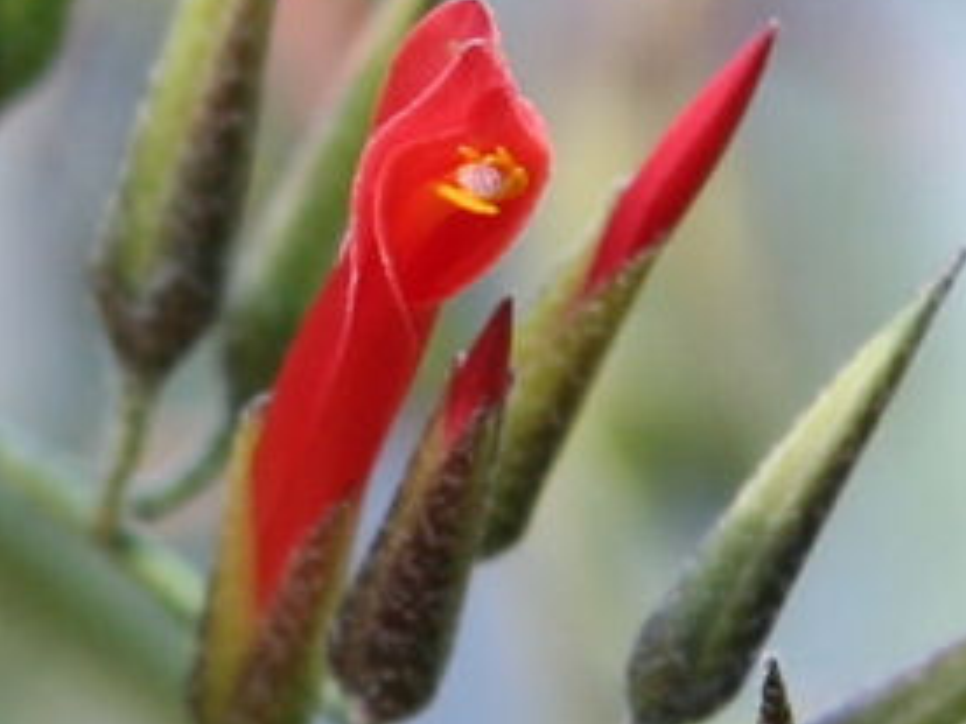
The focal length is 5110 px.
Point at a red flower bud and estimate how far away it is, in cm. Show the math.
Pixel: (680, 162)
Opposite edges: (586, 292), (775, 29)
Size in the image = √((775 - 586)² + (292 - 29)²) = 324 px
Actual size ≈ 1.4 cm
Distance = focal length × actual size / size in the image = 5110 × 1.4 / 324 = 22.1 cm
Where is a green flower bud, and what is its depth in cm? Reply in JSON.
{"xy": [194, 148], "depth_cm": 23.5}
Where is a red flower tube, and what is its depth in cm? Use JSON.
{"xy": [362, 372], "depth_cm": 21.7}
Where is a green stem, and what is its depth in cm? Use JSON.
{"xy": [124, 449], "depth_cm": 24.7}
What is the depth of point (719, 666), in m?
0.22
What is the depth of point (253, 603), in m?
0.23
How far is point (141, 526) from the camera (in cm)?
25.3
